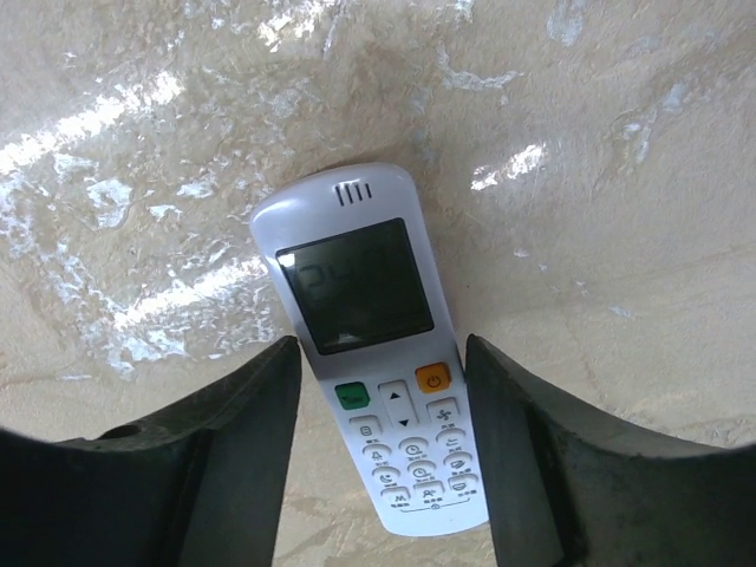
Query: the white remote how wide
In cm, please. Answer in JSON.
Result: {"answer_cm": 4.4}
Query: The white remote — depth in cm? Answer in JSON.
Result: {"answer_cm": 12.3}
